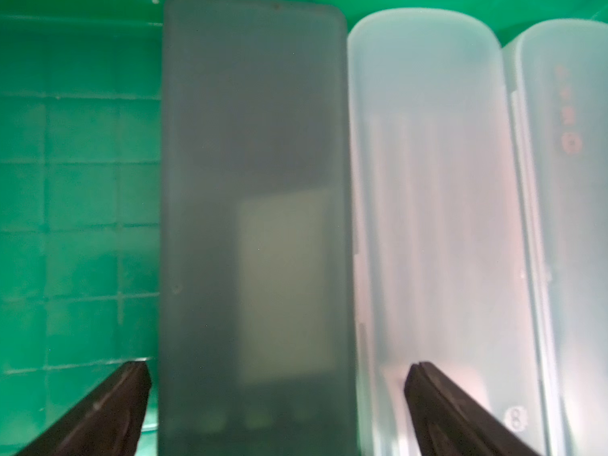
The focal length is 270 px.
The estimated depth of the box floor at <35, 192> from the camera is 101 millimeters.
The camera sees the grey translucent pencil case at <252, 192> at a depth of 98 millimeters.
The camera sees the spot at <493, 328> at a depth of 120 millimeters.
